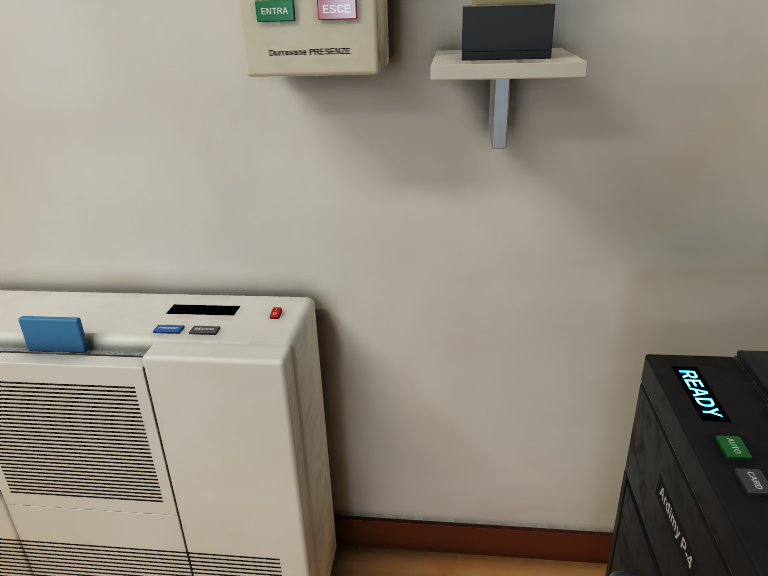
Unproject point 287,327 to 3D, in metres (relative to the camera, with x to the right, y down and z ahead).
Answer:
(-0.154, 0.063, 0.974)

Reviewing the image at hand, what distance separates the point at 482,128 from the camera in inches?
36.90

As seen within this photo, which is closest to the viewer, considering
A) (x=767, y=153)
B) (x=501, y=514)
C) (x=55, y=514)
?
(x=767, y=153)

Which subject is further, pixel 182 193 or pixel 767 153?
pixel 182 193

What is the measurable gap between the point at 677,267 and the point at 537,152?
12.01 inches

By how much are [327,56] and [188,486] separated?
2.342ft

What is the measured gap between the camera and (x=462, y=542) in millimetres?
1303

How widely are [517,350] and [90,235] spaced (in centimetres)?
79.5

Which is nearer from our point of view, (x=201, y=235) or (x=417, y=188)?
(x=417, y=188)

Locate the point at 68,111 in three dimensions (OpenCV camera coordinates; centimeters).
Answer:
(-51.7, -28.9, 100.0)

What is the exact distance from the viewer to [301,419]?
1000 millimetres

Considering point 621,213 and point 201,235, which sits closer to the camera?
point 621,213

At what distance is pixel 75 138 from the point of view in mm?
1018

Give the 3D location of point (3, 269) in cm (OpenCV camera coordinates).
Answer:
(-71.6, -3.5, 114.7)

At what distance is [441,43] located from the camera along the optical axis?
2.925 ft

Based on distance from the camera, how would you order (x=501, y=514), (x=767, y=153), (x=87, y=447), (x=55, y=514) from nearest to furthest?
1. (x=767, y=153)
2. (x=87, y=447)
3. (x=55, y=514)
4. (x=501, y=514)

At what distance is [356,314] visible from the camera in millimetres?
1104

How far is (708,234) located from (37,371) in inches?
42.25

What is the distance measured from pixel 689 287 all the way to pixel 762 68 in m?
0.345

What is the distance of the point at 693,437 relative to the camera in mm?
587

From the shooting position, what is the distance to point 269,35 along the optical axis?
0.790m

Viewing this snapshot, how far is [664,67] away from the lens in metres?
0.872

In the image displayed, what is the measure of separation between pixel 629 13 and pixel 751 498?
0.651 meters
